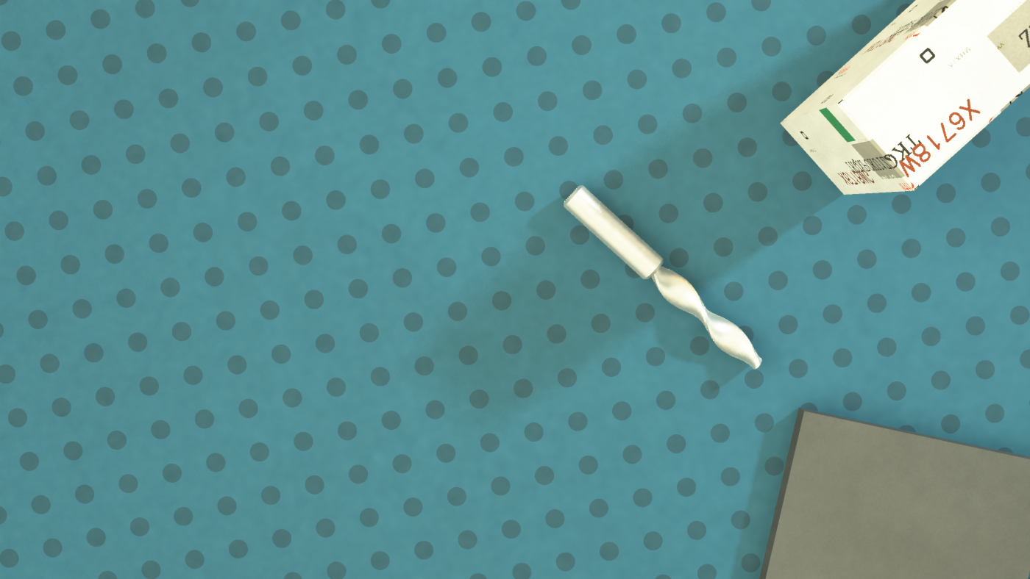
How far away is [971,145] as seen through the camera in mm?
391

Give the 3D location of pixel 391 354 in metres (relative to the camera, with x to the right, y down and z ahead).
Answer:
(-0.039, 0.020, 0.394)

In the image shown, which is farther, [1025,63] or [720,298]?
[720,298]

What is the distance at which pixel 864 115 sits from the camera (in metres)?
0.321

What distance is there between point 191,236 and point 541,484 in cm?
13.4

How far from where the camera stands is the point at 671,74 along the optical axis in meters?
0.389

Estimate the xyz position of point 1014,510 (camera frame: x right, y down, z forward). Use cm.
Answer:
(15.5, 6.8, 39.0)

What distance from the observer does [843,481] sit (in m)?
0.389

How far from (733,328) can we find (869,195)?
6.0 cm

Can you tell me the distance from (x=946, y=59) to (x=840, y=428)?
123mm

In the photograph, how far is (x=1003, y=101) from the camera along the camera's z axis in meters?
0.320

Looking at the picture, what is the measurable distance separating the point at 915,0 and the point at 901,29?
0.045 m

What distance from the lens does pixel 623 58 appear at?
0.389 m

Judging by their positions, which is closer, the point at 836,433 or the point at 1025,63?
the point at 1025,63

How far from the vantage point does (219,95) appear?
0.389 meters

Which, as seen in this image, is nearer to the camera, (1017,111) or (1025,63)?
(1025,63)

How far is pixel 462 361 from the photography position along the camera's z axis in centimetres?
39.4

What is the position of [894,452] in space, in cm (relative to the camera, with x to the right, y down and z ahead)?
(11.7, 5.0, 38.9)

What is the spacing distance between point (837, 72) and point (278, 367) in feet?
0.640

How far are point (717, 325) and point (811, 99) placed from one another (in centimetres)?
7.4

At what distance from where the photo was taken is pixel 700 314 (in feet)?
1.266
